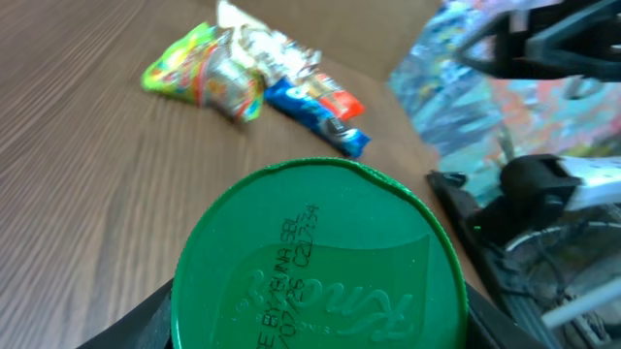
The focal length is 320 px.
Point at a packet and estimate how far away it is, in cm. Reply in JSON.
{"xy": [287, 97], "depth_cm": 51.9}
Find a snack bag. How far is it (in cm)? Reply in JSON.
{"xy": [195, 76], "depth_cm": 41.8}
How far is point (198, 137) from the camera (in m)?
0.404
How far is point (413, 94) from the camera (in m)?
0.995
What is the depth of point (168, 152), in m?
0.364
